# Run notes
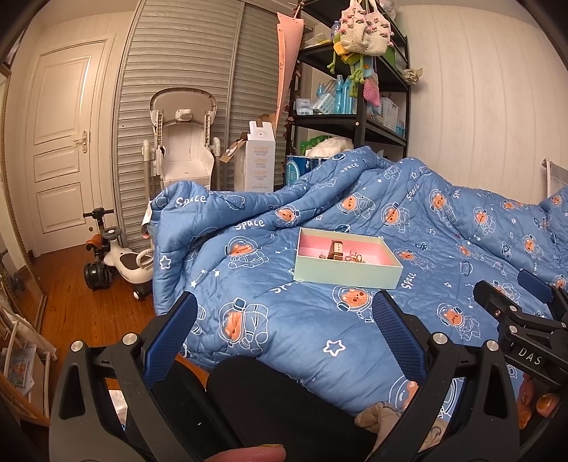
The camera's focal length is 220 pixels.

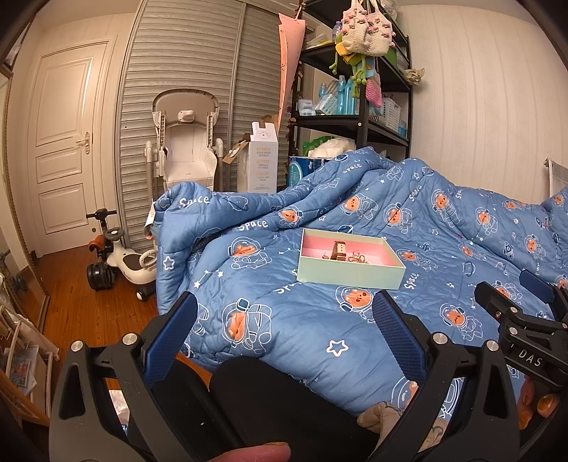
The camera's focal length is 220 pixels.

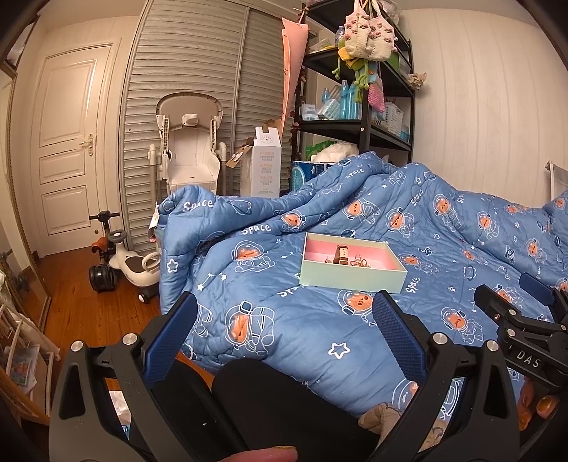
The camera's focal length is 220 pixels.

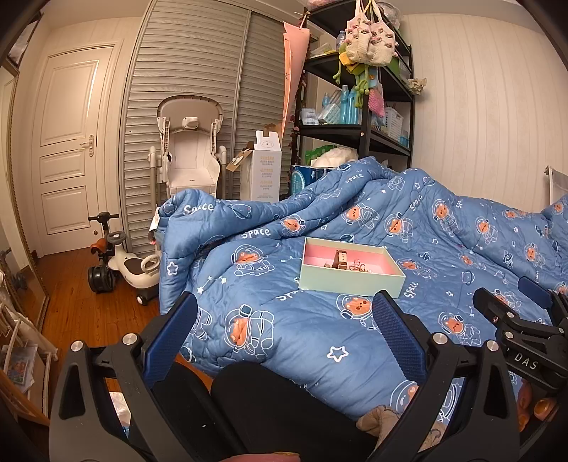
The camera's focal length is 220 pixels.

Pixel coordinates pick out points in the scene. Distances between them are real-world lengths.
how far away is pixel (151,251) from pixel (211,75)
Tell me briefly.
Approximately 143.3 cm.
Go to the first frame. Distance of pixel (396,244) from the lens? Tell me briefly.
56.9 cm or so.
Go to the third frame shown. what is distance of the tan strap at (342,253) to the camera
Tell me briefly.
Maybe 40.7 cm.
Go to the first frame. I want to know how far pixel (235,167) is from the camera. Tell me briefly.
I'd estimate 97.1 cm.
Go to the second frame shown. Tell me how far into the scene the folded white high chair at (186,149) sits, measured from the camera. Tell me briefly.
I'd say 135.4 cm.
